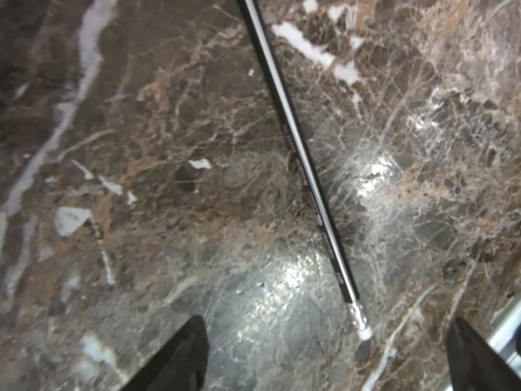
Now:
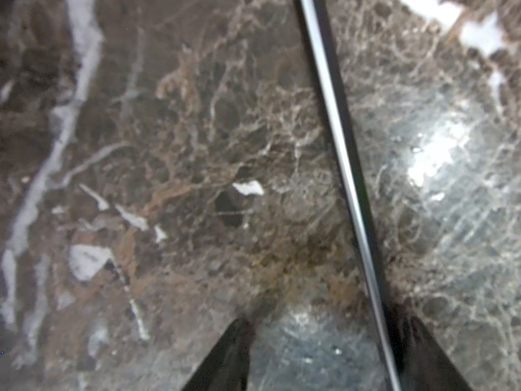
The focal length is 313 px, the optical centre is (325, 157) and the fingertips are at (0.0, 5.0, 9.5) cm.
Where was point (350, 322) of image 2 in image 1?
[269, 261]
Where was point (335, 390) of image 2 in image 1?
[259, 317]
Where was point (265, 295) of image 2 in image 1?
[209, 244]
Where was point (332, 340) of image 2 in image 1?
[256, 276]
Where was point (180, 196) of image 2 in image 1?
[149, 169]
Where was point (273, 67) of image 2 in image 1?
[219, 84]
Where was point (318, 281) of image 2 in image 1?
[247, 231]
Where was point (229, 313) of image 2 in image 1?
[181, 259]
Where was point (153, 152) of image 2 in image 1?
[132, 137]
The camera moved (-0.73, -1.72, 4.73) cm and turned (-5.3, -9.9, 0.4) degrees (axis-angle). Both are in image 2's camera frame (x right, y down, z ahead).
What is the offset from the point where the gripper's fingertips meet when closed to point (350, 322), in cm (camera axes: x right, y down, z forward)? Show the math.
Match in image 1: (269, 261)
Lens distortion: small
Without the rotation = (269, 261) rotated by (5.3, 9.9, -0.4) degrees = (325, 229)
Shift in y = 229 - 322 = -93 px
Pixels from centre = 229 - 157 = 72 px
Depth = (focal length * move down - pixels from centre * move ahead) / shift = (313 * (-1.72) - 72 * 4.73) / (-93) = (-538.36 - 340.56) / (-93) = -878.92 / (-93) = 9.5 cm
Right of the camera: about 0.7 cm
Down from the camera: about 4.7 cm
From the fingertips = (right, down, depth) - fingertips = (0.7, 4.7, 9.5) - (0.0, 5.0, 9.5) = (0.7, -0.3, 0.0) cm
Would closing now pinch that exact spot? yes
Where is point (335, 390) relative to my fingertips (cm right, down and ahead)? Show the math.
Match in image 1: (259, 317)
Lens distortion: small
Without the rotation = (259, 317) rotated by (5.3, 9.9, -0.4) degrees = (317, 279)
Shift in y = 279 - 390 = -111 px
Pixels from centre = 279 - 157 = 122 px
Depth = (focal length * move down - pixels from centre * move ahead) / shift = (313 * (-1.72) - 122 * 4.73) / (-111) = (-538.36 - 577.06) / (-111) = -1115.42 / (-111) = 10.0 cm
Right of the camera: about 0.3 cm
Down from the camera: about 6.9 cm
From the fingertips = (right, down, depth) - fingertips = (0.3, 6.9, 10.0) - (0.0, 5.0, 9.5) = (0.3, 1.9, 0.5) cm
Would closing now pinch that exact spot? no
